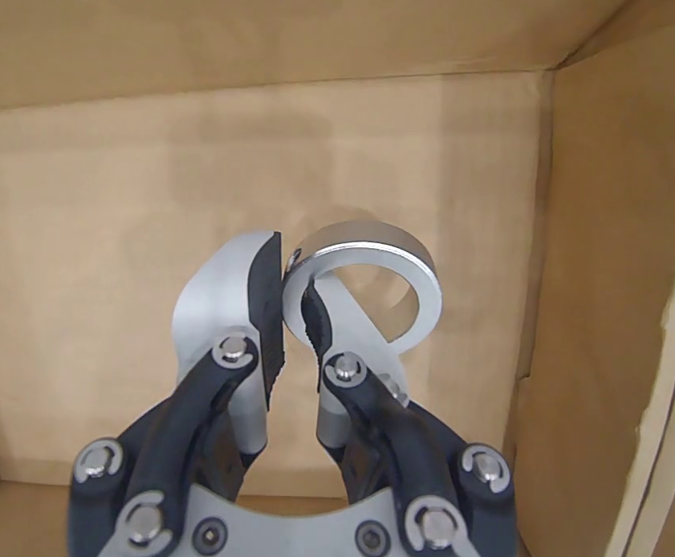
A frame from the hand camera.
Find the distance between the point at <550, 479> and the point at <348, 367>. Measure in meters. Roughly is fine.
They're about 0.13 meters apart.

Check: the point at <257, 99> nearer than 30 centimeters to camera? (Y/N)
Y

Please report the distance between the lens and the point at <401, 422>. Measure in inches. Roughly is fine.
Approximately 3 inches.

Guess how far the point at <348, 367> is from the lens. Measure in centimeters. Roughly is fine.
It's 9 centimeters away.

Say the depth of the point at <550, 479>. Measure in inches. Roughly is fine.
The depth is 7 inches.

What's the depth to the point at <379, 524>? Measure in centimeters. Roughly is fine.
6 centimeters, roughly.

